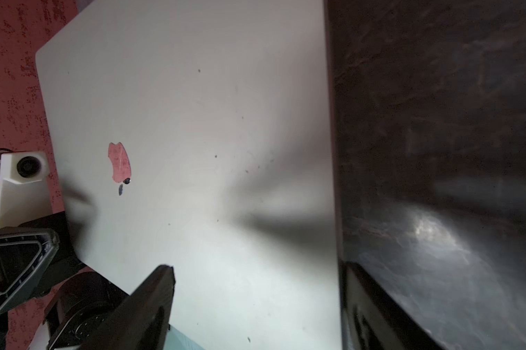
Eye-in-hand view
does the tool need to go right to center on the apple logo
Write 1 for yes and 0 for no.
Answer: 0
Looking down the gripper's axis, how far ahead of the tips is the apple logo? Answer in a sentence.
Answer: The approach-axis offset between the TCP and the apple logo is 8.9 centimetres.
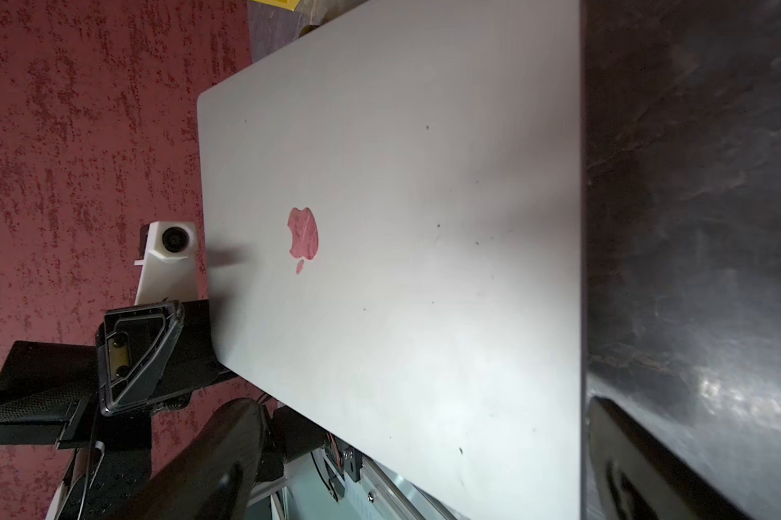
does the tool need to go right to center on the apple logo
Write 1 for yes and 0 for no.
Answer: 0
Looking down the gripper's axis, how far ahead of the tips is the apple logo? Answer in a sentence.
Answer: The approach-axis offset between the TCP and the apple logo is 12.5 centimetres.
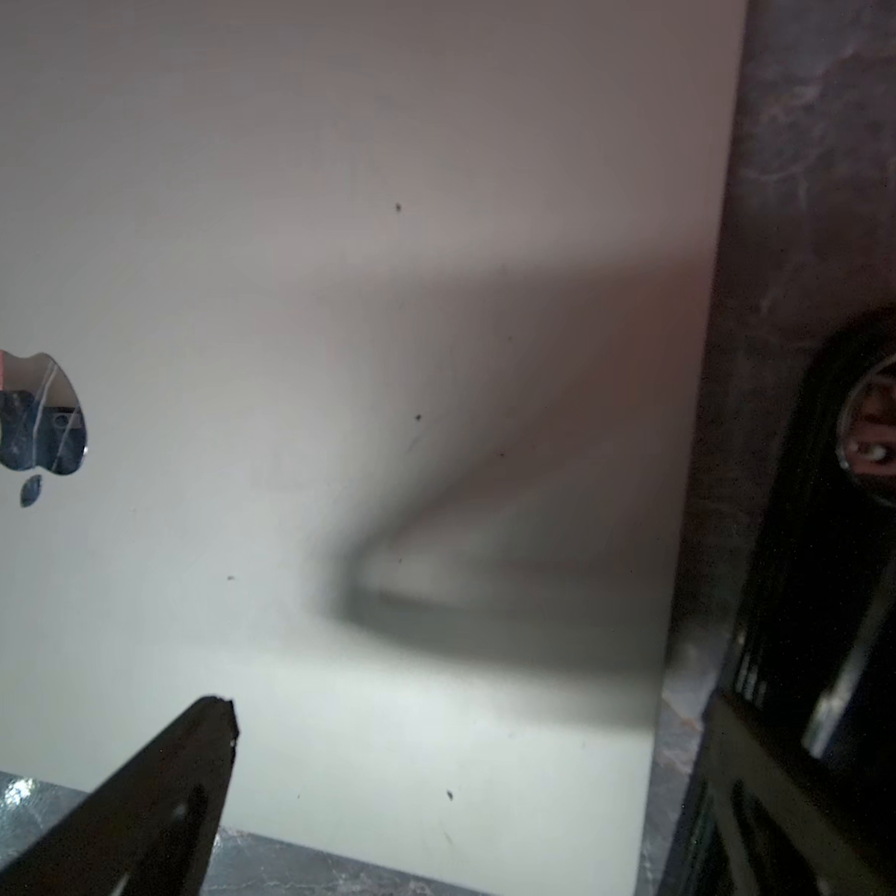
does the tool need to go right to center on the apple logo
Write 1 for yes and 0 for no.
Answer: 0
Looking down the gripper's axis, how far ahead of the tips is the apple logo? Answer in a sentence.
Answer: The approach-axis offset between the TCP and the apple logo is 5.9 centimetres.
